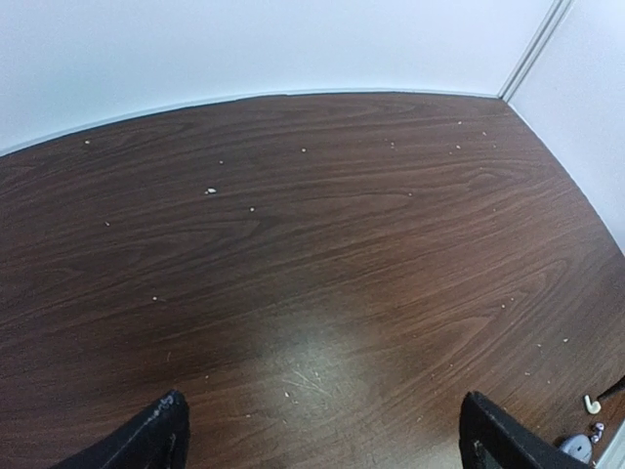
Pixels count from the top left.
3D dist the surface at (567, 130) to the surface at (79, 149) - 38.8in
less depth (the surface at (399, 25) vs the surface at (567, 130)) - the surface at (399, 25)
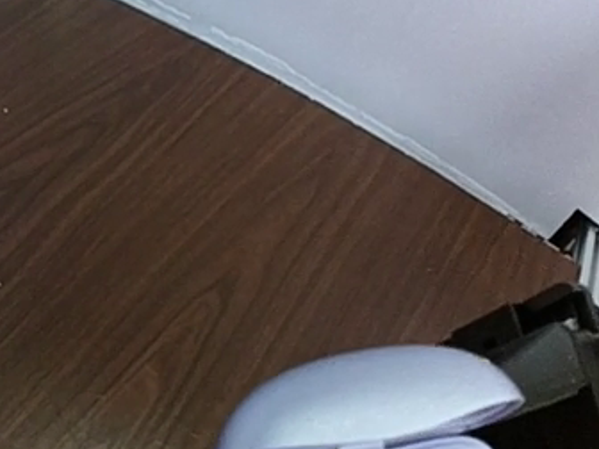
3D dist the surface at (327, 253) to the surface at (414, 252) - 3.3in
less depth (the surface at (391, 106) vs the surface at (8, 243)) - the surface at (8, 243)
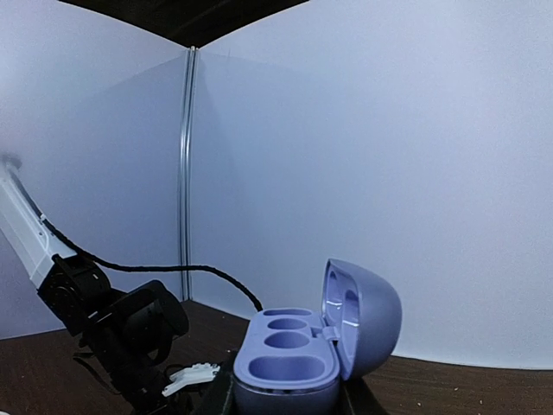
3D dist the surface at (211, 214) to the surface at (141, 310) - 26.1in
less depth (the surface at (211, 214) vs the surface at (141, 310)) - the surface at (141, 310)
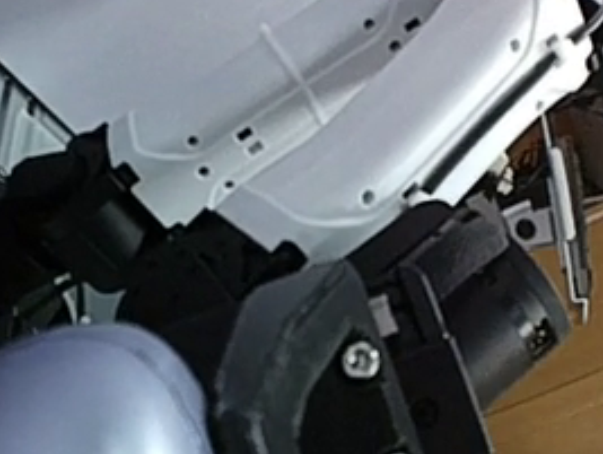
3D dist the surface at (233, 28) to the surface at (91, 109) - 5.8in
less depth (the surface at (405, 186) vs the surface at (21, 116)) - the surface at (405, 186)
